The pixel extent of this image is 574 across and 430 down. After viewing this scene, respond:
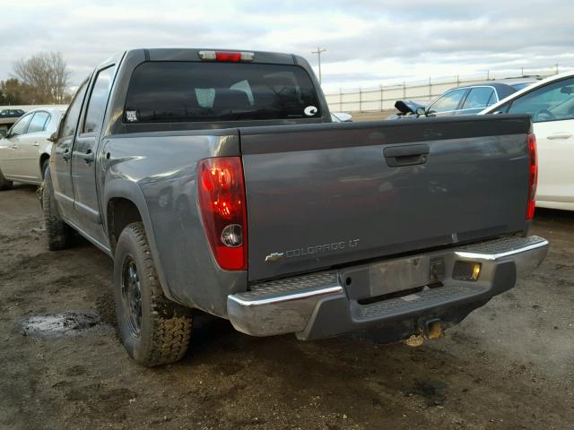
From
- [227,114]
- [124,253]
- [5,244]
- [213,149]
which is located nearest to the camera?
[213,149]

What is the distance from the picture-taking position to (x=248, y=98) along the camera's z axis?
4238mm

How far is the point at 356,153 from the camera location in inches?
96.7

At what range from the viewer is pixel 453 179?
271 cm

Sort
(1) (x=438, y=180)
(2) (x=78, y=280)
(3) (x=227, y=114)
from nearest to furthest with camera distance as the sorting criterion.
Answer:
(1) (x=438, y=180) < (3) (x=227, y=114) < (2) (x=78, y=280)

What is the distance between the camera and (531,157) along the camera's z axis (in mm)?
2975

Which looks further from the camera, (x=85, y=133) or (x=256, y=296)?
(x=85, y=133)

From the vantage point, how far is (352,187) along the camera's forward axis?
2.45 m

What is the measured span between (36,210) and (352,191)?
301 inches

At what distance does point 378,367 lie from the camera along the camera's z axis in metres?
3.17

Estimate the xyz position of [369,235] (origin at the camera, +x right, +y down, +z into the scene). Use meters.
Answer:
(0.38, 0.09, 2.54)

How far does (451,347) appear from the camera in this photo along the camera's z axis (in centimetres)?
339

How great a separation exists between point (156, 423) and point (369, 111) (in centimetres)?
5138

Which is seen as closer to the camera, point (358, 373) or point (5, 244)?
point (358, 373)

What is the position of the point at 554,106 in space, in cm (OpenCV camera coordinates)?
(292, -119, 596)

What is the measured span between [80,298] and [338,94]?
5251 cm

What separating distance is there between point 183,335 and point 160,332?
0.48 ft

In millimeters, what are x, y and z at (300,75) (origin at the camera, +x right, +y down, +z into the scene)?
(109, -1165, 4570)

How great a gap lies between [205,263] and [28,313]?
8.23 ft

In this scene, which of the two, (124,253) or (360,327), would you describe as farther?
(124,253)

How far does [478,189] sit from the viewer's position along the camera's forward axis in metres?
2.81

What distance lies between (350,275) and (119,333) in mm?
1960

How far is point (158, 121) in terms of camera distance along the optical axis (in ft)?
12.7
